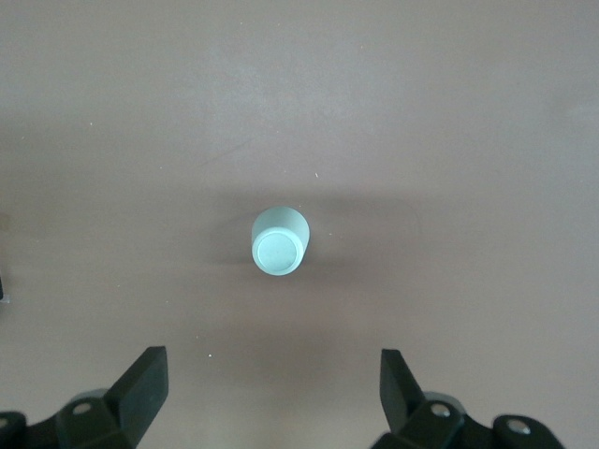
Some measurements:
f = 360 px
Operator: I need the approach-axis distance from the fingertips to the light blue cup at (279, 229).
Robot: About 0.234 metres
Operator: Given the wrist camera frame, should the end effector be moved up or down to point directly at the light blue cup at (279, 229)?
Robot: Up
